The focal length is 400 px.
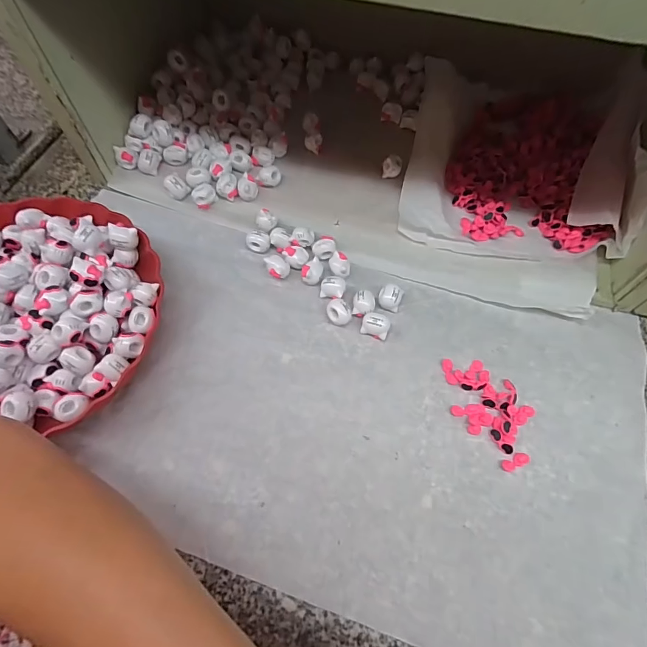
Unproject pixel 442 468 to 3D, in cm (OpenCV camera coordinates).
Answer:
(10.0, 12.1, 33.6)

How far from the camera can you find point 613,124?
433mm

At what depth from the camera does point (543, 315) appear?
1.327 feet

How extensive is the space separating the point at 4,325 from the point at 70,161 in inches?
9.98

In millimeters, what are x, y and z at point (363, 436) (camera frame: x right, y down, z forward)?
(34, 97, 343)

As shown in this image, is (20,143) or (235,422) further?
(20,143)

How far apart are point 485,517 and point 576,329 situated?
0.207 metres

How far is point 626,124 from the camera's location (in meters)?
0.426

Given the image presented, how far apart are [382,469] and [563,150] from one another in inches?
16.39

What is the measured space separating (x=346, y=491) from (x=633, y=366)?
0.956 feet

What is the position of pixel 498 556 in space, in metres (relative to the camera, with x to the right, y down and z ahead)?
(0.134, 0.178, 0.306)

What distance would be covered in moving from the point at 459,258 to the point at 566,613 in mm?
307

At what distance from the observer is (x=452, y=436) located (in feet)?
1.140

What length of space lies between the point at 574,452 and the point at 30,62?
0.563 m

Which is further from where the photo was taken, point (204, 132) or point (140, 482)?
point (204, 132)

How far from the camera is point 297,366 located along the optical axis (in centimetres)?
37.3

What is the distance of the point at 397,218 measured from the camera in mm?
432

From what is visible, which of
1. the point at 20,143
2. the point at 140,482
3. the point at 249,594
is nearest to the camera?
the point at 249,594

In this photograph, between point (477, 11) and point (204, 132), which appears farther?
point (204, 132)

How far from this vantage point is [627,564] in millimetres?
305

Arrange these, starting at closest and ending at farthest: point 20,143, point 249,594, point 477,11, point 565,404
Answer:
point 477,11
point 249,594
point 565,404
point 20,143

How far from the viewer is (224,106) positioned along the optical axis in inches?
18.92

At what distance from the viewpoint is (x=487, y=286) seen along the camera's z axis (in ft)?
1.347
